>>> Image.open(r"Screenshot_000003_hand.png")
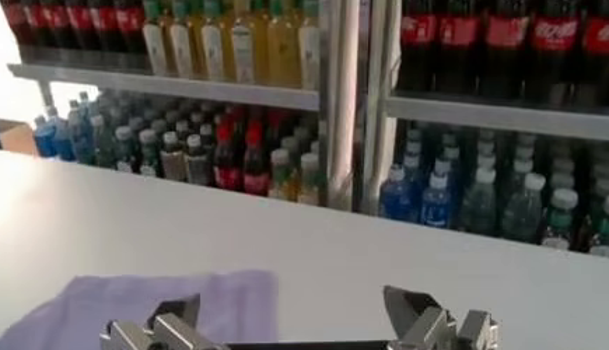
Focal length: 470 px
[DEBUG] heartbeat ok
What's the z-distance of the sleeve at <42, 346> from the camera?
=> 28.0 cm
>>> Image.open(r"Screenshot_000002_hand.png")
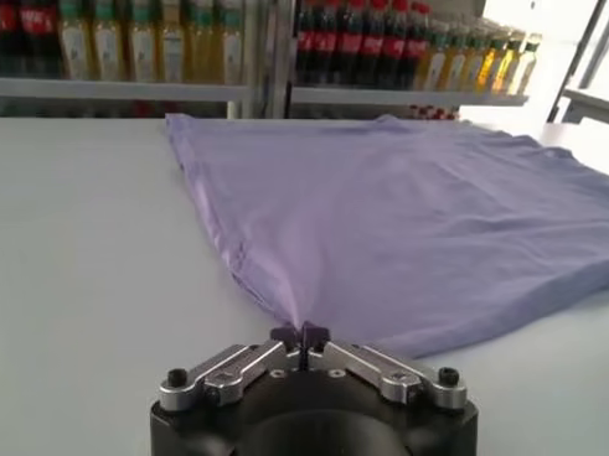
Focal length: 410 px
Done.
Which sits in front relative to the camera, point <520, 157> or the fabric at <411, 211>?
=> the fabric at <411, 211>
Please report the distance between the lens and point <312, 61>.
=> 111.9 cm
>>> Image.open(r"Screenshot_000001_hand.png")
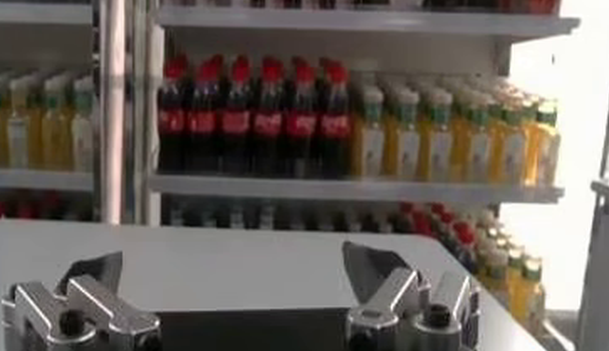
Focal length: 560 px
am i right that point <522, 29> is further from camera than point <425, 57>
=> nope
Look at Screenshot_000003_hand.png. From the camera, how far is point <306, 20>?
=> 87.9 cm
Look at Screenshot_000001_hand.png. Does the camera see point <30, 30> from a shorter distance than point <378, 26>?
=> nope
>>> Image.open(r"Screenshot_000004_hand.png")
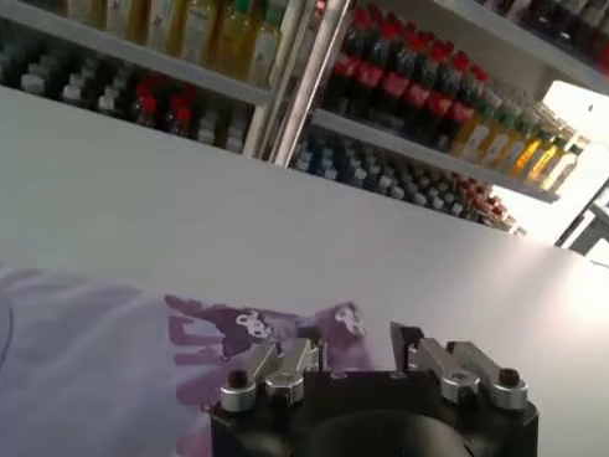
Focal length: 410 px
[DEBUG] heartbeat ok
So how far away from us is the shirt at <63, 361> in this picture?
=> 23.1 cm
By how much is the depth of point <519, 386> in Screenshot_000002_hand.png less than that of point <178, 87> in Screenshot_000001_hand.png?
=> 91.3 cm
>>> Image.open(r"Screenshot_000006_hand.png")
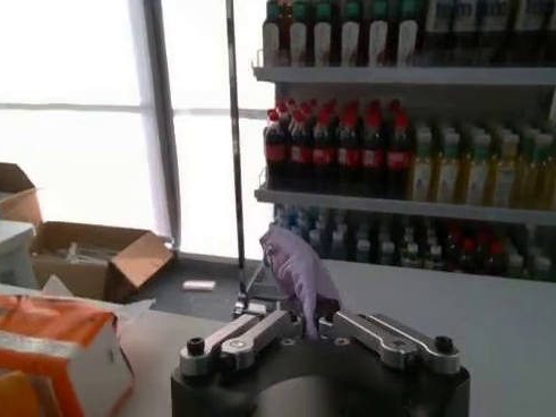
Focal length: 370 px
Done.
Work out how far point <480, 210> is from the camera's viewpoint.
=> 101.2 cm
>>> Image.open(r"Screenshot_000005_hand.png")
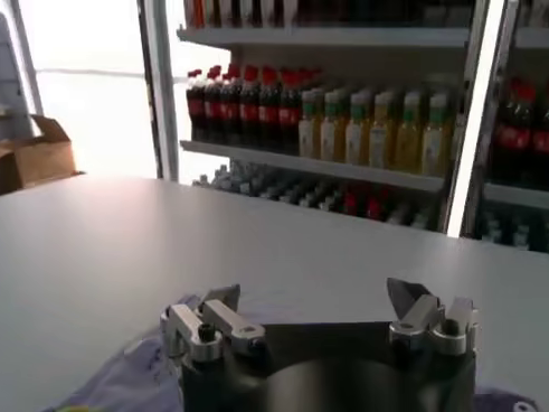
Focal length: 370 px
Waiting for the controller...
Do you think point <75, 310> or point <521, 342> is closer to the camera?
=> point <521, 342>
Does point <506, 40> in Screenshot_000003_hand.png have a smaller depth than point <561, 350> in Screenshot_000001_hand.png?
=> yep
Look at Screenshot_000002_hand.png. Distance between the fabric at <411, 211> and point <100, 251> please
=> 27.7 cm
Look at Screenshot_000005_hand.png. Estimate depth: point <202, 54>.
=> 103.0 cm
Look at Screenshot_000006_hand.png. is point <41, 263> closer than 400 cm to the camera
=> yep
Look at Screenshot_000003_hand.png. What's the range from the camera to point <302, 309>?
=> 30.8 cm
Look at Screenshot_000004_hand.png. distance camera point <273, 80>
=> 94.4 cm
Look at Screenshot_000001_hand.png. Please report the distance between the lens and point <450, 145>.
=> 122.3 cm
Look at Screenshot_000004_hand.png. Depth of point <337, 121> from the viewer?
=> 102.8 cm
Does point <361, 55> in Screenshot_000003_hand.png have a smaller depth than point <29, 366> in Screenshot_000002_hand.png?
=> nope
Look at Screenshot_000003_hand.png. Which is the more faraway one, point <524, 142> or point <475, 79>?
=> point <524, 142>
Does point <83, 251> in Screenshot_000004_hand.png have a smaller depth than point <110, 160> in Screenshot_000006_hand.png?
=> yep
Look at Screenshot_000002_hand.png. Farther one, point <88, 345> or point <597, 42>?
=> point <597, 42>
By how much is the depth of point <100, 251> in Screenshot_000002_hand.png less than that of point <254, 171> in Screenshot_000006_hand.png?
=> 143.4 cm
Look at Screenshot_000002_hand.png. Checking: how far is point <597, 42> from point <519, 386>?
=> 264.0 cm
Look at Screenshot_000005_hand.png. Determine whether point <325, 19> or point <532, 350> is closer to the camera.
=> point <532, 350>
